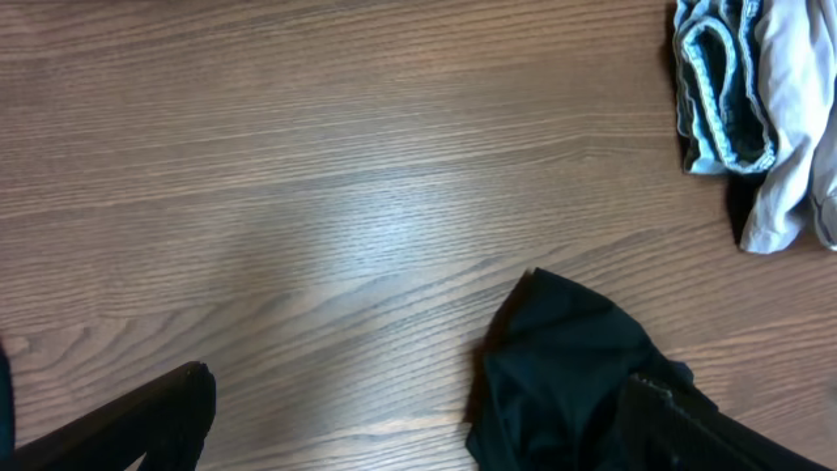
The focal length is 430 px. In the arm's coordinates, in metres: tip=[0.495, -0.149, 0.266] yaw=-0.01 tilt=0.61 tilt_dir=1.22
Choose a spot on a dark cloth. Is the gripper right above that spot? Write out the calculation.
Dark cloth: at (573, 347)
Going straight down, the gripper lands at: (345, 310)
Offset right in the image: about 0.166 m
Offset up in the image: about -0.023 m
Image right, in the arm's axes = (cos(yaw), sin(yaw)) = (cos(-0.01), sin(-0.01)) = (1.000, -0.010)
Image up, in the arm's axes = (-sin(yaw), cos(yaw)) = (0.010, 1.000)
Move = offset right * image right + offset up * image up = 0.166 * (1.000, -0.010) + (-0.023) * (0.010, 1.000) = (0.166, -0.025) m
Goal = tip + move = (0.495, -0.149) + (0.166, -0.025) = (0.661, -0.174) m
Length of the move = sqrt(0.166^2 + (-0.025)^2) = 0.168 m
Lined up (within 0.02 m)? 0.168 >= 0.02, so no
